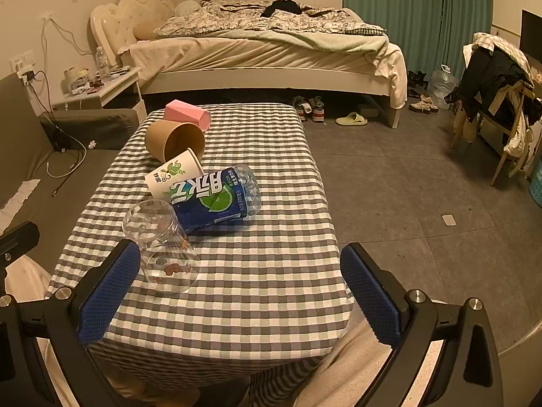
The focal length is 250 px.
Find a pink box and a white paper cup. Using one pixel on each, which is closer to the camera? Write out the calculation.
Pink box: pixel (178, 110), depth ~ 51.0 cm
White paper cup: pixel (185, 166), depth ~ 34.0 cm
Comparison: 34.0 < 51.0
Closer: white paper cup
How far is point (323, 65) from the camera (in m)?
1.356
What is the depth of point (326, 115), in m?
1.677
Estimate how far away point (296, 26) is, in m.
1.352
